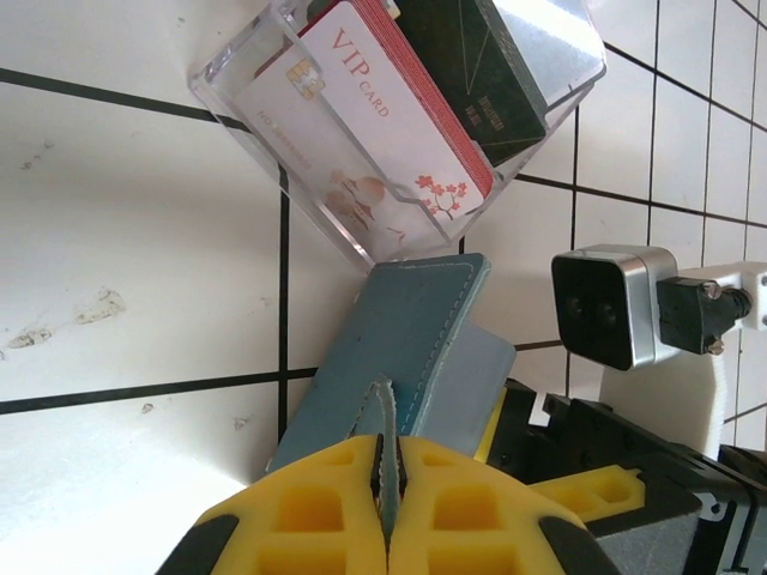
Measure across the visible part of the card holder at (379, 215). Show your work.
Physical span ≈ 11.0 cm
Opposite edges: (246, 27), (470, 226)
Apparent span = √((470 − 246)² + (226 − 27)²) = 300 px
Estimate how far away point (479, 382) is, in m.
0.19
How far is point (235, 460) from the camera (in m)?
0.19
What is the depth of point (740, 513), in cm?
12.9
